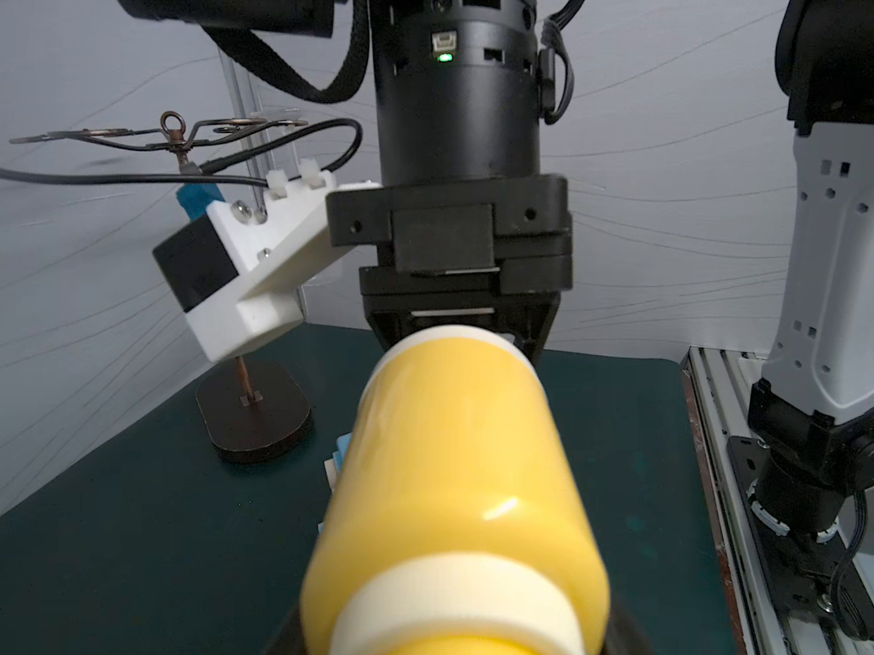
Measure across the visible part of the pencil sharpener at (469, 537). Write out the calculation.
Physical size ≈ 4.2 cm
Edge pixels: (319, 537), (593, 537)
Size in the image = 593 - 319 = 274 px
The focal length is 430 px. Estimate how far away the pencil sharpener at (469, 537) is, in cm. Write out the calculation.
Distance from the camera = focal length × physical size / size in the image = 430 × 4.2 / 274 = 6.6 cm
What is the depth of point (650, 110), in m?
0.557
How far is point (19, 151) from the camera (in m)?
0.454
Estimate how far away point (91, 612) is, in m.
0.365
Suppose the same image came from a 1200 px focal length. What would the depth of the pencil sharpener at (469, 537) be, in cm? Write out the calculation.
Distance from the camera = focal length × physical size / size in the image = 1200 × 4.2 / 274 = 18.4 cm
